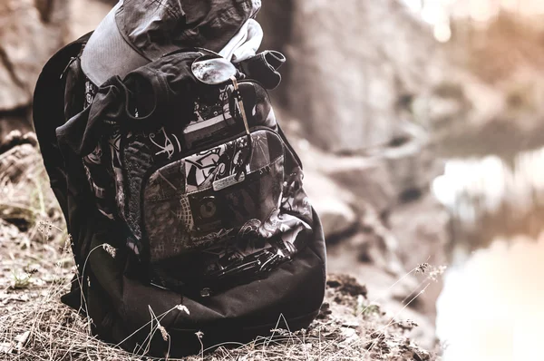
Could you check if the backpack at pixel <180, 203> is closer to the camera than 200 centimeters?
Yes.

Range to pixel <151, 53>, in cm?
110.2

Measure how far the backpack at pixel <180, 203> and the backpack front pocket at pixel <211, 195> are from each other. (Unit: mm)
43

